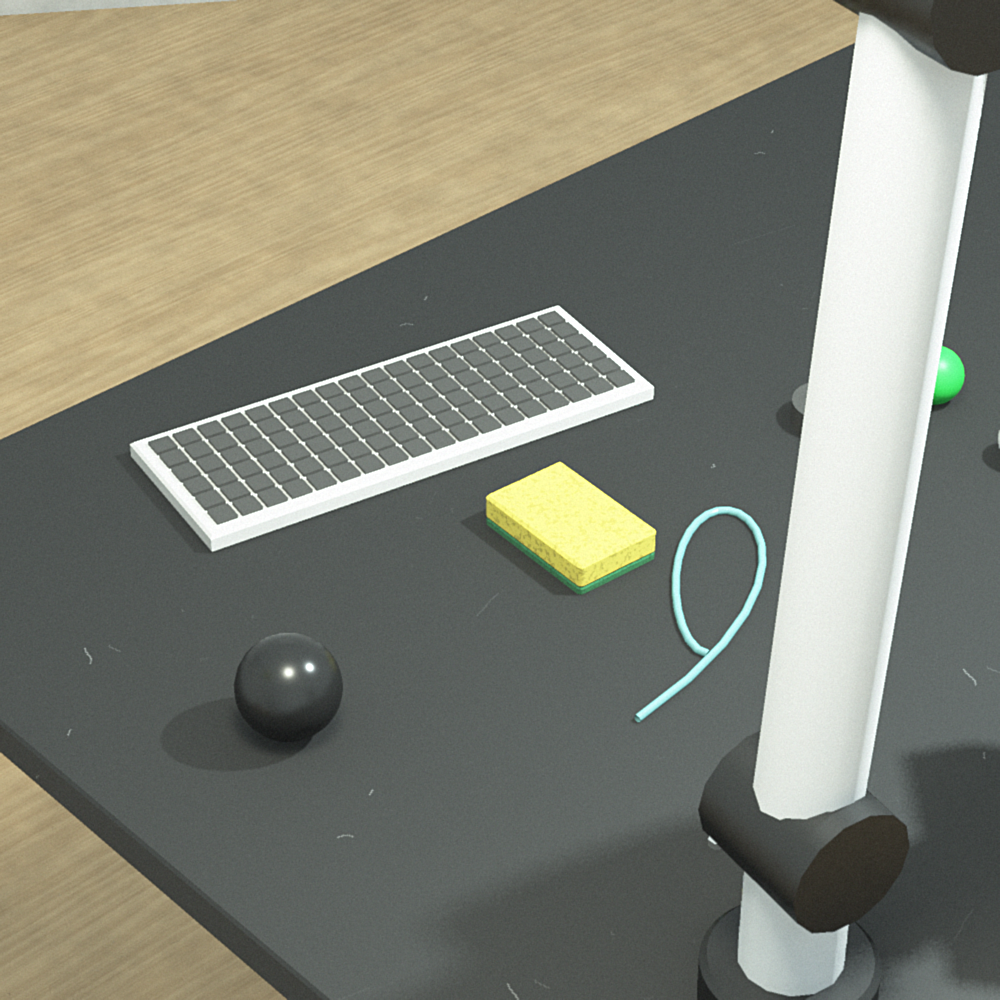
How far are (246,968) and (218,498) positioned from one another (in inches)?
37.77

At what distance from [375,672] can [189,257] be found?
2151 mm

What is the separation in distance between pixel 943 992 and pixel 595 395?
23.43 inches

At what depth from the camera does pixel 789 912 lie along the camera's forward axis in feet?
4.367

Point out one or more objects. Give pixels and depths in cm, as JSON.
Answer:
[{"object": "keyboard", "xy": [386, 426], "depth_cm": 185.8}, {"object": "sponge", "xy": [570, 528], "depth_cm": 174.8}]

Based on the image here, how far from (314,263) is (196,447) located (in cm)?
191.1

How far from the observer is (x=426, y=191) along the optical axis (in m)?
3.891

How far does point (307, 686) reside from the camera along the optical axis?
157.2 centimetres

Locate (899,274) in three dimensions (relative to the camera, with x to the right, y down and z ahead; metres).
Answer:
(0.175, -0.099, 1.143)

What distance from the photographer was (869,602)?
1246 mm

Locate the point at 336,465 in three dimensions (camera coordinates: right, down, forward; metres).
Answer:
(-0.114, -0.024, 1.823)

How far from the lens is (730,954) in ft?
4.658

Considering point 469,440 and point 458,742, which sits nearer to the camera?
point 458,742

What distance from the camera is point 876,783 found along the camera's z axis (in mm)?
1582

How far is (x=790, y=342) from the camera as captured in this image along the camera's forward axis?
1.979 m

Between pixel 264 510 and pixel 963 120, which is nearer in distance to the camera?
pixel 963 120

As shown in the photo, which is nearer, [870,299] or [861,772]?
[870,299]

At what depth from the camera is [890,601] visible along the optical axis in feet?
4.121
